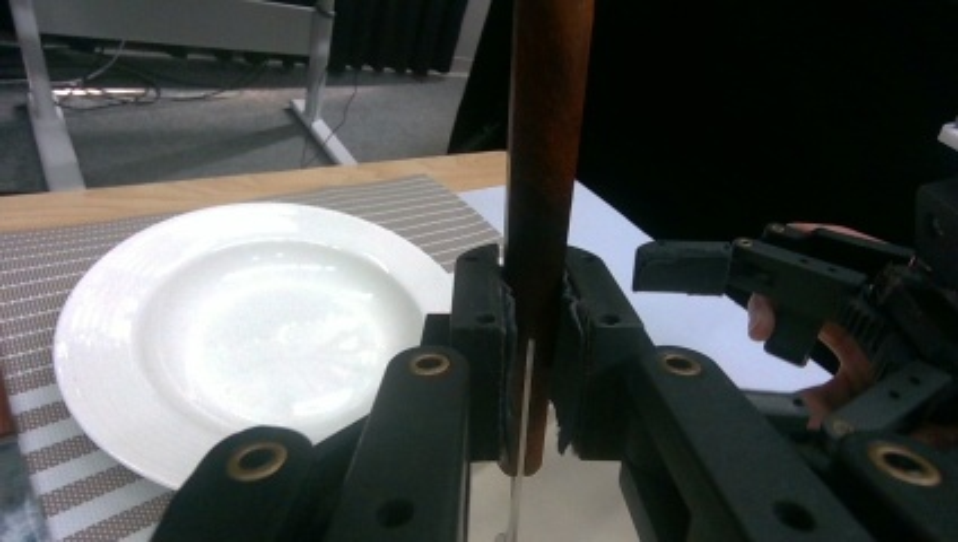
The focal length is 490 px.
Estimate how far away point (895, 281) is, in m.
0.173
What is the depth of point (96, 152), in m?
1.338
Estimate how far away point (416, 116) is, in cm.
219.7
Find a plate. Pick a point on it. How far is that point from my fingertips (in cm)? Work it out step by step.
Where the fingertips would meet: pixel (521, 304), depth ≈ 11.4 cm
Plate: pixel (238, 321), depth ≈ 29.2 cm
Ahead = object depth - fingertip depth = 29.2 - 11.4 = 17.8 cm
Right of the fingertips ≈ -15.3 cm
Down from the fingertips ≈ 2.2 cm
Distance = √(ahead² + right² + down²) = √(17.8² + (-15.3)² + 2.2²) = 23.6 cm
